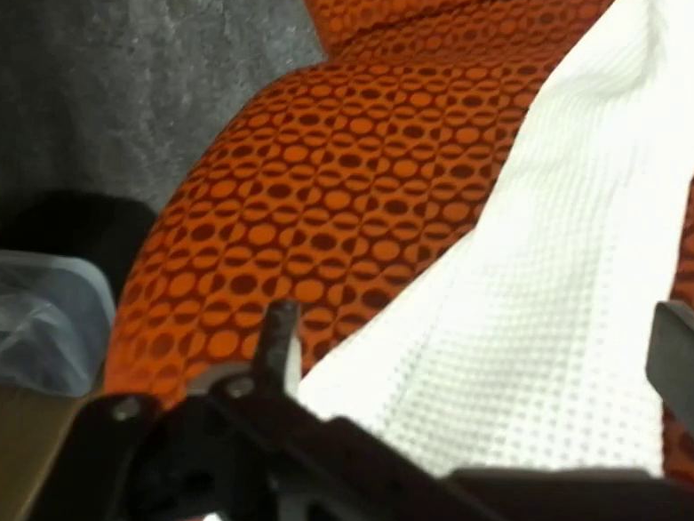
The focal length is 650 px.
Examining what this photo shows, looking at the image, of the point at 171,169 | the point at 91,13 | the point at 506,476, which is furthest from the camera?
the point at 171,169

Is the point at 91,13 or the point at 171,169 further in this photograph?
the point at 171,169

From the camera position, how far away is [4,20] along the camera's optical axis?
51.45 inches

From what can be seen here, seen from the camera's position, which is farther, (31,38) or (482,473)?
(31,38)

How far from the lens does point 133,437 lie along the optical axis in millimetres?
102

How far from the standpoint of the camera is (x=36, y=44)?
1.32m

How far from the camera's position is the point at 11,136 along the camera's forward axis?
1488 millimetres

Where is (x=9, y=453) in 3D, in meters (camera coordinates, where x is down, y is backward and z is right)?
(0.377, -1.286, -0.659)

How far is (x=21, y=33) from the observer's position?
4.320 ft

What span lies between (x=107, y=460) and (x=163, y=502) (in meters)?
0.02

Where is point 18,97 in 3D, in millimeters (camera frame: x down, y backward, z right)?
(-357, -1417, -719)

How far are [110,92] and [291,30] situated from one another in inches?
17.35

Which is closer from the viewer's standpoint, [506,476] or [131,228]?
[506,476]

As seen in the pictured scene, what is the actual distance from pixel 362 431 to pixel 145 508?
41 millimetres

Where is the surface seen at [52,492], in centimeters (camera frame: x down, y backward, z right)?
(3.2, -9.1, -4.1)

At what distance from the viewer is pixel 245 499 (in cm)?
11.7

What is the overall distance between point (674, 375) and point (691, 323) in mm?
13

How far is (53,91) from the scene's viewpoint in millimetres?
1380

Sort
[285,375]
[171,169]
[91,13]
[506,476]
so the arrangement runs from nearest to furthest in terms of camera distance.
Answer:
1. [506,476]
2. [285,375]
3. [91,13]
4. [171,169]

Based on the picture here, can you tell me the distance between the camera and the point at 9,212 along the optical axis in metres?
1.64

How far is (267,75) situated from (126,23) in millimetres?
292

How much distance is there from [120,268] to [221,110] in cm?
39.5

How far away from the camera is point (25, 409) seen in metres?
1.38
